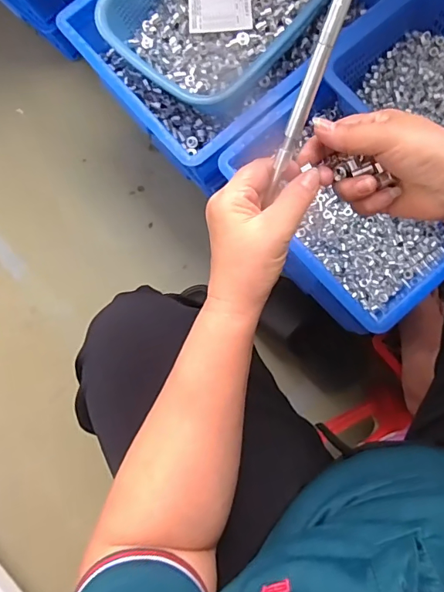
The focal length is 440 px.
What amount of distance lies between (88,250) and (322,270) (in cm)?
53.1

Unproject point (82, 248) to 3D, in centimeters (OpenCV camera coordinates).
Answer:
(-27.3, -10.0, 89.5)

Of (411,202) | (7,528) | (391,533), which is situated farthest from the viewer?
(7,528)

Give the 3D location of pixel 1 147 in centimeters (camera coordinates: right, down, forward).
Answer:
(-47.1, -32.5, 96.4)

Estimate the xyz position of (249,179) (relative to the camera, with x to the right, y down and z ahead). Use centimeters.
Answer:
(2.1, -8.8, 32.0)

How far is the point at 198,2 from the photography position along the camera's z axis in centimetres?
59.5

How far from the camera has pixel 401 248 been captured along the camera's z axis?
58.5 cm

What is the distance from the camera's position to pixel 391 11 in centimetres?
52.7

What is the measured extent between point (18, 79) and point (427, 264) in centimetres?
94.5

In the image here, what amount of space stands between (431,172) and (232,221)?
143mm

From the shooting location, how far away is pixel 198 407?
333 mm

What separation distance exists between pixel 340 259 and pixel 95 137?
2.035ft

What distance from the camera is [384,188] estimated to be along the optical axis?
32.2 centimetres

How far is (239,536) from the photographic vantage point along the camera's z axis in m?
0.382

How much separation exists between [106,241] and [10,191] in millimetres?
240

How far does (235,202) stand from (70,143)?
2.488 ft

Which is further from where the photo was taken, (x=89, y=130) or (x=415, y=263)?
(x=89, y=130)

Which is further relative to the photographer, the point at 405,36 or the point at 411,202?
the point at 405,36

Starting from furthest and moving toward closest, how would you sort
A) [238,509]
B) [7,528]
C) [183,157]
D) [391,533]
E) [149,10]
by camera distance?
[7,528], [149,10], [183,157], [238,509], [391,533]

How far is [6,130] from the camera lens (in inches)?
38.10

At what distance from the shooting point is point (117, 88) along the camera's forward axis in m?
0.584

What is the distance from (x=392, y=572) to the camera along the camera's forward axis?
21.3 cm

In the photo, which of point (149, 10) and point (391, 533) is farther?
point (149, 10)
